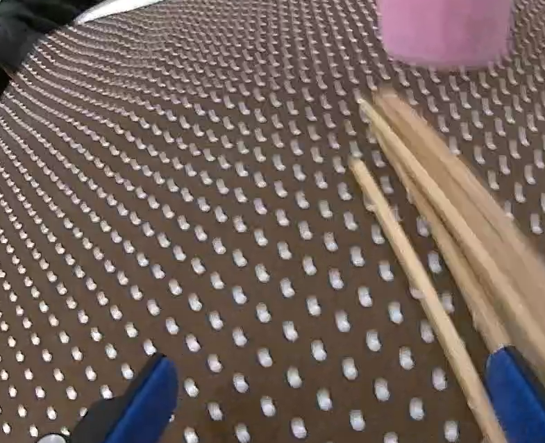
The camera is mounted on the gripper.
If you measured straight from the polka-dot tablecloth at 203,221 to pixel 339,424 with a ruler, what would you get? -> 10.0 cm
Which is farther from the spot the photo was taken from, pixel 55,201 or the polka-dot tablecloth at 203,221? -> pixel 55,201
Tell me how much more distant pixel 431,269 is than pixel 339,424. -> 2.4 cm
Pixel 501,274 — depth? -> 12.3 cm
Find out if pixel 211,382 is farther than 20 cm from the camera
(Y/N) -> N
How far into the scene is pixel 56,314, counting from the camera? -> 16.5 cm
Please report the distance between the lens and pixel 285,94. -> 22.5 cm
